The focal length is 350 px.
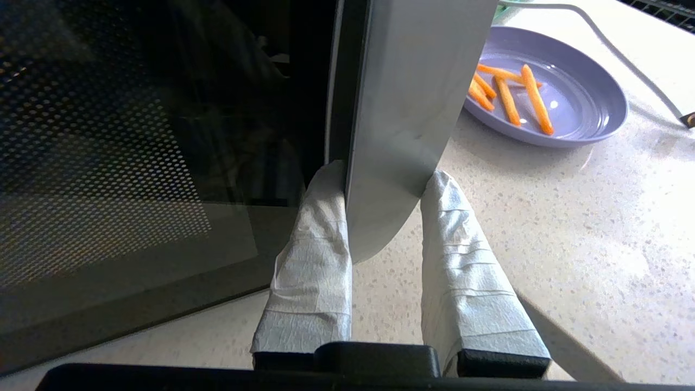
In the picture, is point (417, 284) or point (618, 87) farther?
point (618, 87)

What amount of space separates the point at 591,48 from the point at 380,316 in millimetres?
477

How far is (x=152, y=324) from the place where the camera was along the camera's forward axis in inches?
8.27

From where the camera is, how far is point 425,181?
0.422ft

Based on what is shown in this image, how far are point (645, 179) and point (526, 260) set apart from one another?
0.596ft

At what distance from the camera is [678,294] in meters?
0.27

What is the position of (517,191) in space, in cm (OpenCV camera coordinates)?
(15.0, -0.5, 31.2)

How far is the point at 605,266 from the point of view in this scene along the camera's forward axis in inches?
10.92

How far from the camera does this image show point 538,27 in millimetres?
481

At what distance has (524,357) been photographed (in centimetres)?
6.7

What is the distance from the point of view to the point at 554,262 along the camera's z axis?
0.901 feet

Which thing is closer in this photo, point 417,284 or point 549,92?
point 417,284

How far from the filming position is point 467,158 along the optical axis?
32.6 centimetres

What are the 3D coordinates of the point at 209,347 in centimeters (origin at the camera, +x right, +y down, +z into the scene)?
(-8.3, 8.9, 20.6)

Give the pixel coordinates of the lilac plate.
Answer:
(575, 103)

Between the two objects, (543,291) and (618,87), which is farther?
(618,87)

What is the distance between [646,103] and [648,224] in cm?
19.0
